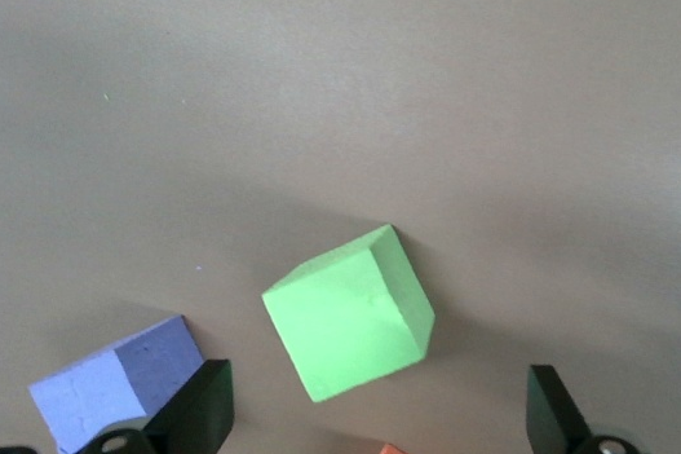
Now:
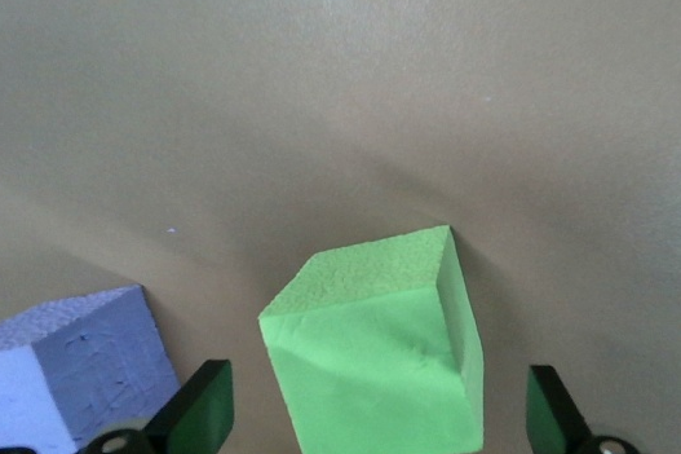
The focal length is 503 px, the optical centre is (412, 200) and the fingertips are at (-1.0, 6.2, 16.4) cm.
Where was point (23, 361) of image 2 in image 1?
[109, 362]
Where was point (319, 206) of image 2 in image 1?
[301, 229]
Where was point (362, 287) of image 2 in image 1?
[327, 264]
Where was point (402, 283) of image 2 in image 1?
[350, 254]
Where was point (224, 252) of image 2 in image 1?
[239, 277]
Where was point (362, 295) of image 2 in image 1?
[326, 266]
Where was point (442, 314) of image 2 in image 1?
[377, 267]
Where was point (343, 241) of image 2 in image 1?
[320, 250]
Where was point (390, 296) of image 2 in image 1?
[342, 262]
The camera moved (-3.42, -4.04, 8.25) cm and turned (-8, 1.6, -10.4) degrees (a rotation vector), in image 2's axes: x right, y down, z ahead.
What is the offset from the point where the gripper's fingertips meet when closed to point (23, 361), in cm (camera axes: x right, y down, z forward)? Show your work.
Same point in image 1: (109, 362)
Lens distortion: small
Corrected for the turn = (109, 362) rotated by (8, -1.6, 10.4) degrees = (80, 233)
Parallax in y = 233 - 361 = -128 px
Pixels from centre = 233 - 200 = 33 px
Depth = (focal length * move down - pixels from centre * move ahead) / parallax = (503 * (-4.04) - 33 * 8.25) / (-128) = (-2032.12 - 272.25) / (-128) = -2304.37 / (-128) = 18.0 cm
Right of the camera: about -14.1 cm
Down from the camera: about 5.8 cm
Offset = (right, down, depth) - fingertips = (-14.1, 5.8, 18.0) - (-1.0, 6.2, 16.4) = (-13.1, -0.4, 1.6) cm
Between the fingers? no
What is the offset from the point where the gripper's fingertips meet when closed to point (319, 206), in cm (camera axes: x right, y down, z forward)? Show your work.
Same point in image 1: (301, 229)
Lens distortion: small
Corrected for the turn = (301, 229) rotated by (8, -1.6, 10.4) degrees = (289, 137)
Parallax in y = 137 - 206 = -69 px
Pixels from centre = 137 - 200 = -63 px
Depth = (focal length * move down - pixels from centre * move ahead) / parallax = (503 * (-4.04) - (-63) * 8.25) / (-69) = (-2032.12 - (-519.75)) / (-69) = -1512.37 / (-69) = 21.9 cm
Right of the camera = (x - centre x) * depth / focal length = (319 - 412) * 21.9 / 503 = -4.0 cm
Down from the camera = (y - centre y) * depth / focal length = (206 - 200) * 21.9 / 503 = 0.3 cm
Offset = (right, down, depth) - fingertips = (-4.0, 0.3, 21.9) - (-1.0, 6.2, 16.4) = (-3.0, -5.9, 5.5) cm
Between the fingers? no
